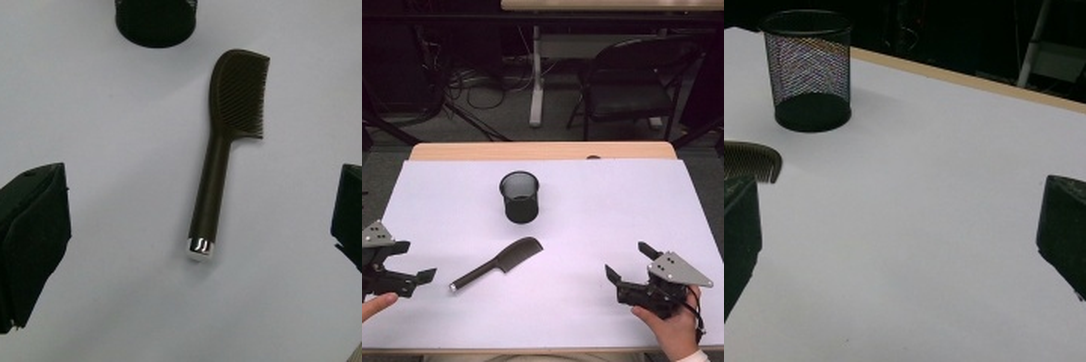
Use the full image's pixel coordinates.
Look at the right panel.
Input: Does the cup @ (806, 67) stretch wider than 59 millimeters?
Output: yes
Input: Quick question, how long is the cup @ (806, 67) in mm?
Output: 127 millimeters
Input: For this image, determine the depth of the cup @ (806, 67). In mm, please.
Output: 310 millimeters
